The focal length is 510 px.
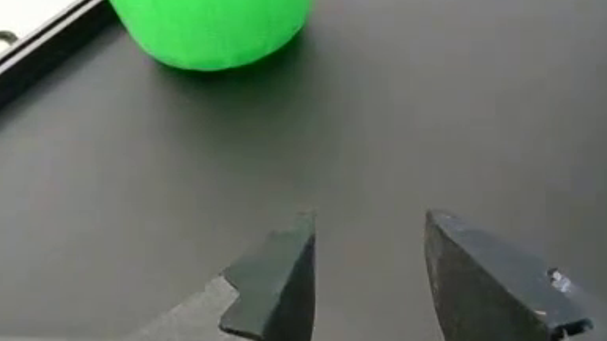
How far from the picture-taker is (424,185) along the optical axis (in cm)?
24.2

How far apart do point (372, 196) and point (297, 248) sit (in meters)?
0.16

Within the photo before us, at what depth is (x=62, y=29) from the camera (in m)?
0.34

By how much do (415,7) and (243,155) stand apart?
0.16m

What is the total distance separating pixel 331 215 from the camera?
23.7cm

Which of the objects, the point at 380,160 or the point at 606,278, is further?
the point at 380,160

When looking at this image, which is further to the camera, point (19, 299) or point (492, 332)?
point (19, 299)

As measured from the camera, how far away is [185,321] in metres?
0.06

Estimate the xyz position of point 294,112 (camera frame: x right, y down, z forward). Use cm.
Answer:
(-0.5, -3.2, 28.4)

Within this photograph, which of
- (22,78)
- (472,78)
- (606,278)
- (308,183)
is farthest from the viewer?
(22,78)

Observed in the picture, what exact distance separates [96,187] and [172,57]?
8.9cm

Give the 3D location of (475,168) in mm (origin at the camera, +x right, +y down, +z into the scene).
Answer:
(83, -1, 244)

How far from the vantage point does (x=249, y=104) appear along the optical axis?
0.29m

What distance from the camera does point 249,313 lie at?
0.07 m

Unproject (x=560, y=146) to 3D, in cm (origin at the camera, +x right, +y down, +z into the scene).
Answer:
(12.7, -1.2, 24.7)

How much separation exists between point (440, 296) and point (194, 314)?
0.05m

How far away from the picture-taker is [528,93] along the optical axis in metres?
0.27

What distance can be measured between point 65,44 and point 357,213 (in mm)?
239

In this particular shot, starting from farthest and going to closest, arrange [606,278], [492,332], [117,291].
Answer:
[117,291] > [606,278] > [492,332]

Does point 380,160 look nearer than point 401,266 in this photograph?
No

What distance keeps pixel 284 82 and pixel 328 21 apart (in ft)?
0.21

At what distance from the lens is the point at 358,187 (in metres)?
0.25

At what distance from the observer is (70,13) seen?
0.35m
